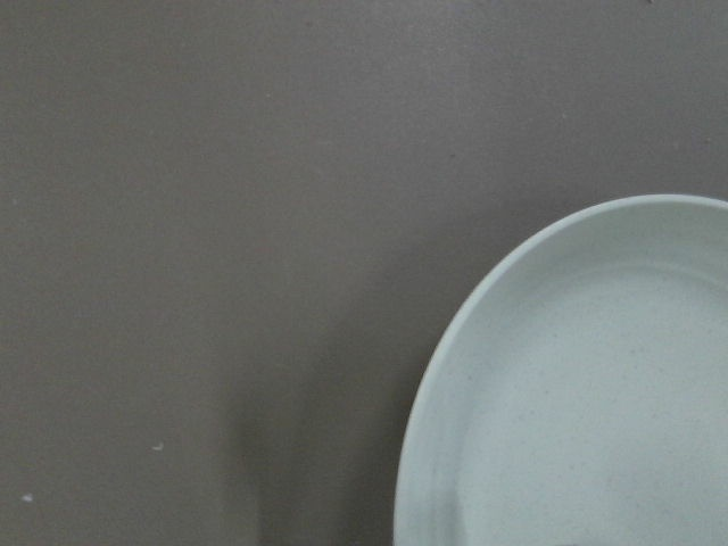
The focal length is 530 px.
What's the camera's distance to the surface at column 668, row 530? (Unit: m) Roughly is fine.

0.17 m.

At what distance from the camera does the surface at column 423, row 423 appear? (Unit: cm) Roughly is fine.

15 cm.

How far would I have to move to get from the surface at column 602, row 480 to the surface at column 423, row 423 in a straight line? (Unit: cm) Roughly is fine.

7 cm.

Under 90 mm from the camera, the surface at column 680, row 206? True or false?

False.

